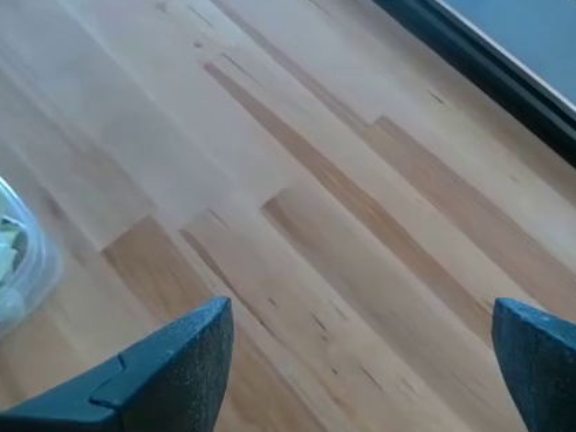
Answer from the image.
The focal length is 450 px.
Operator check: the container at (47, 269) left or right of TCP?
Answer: Left
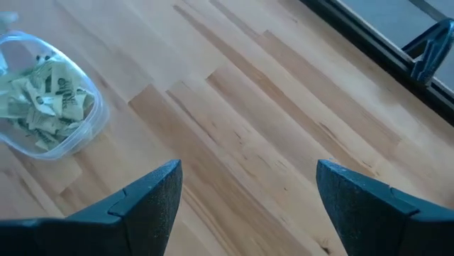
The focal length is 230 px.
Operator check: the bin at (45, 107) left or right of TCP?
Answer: Left
